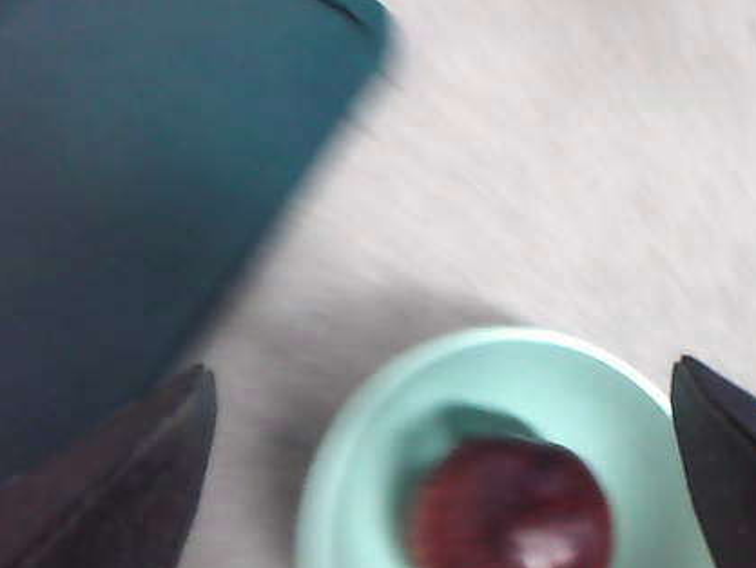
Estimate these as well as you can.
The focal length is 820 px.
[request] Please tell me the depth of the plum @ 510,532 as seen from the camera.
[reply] Somewhere near 23.1 cm.
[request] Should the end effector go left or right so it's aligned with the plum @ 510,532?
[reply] I'm going with right.
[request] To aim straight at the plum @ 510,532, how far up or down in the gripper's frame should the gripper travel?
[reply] 10.1 cm down in the wrist view.
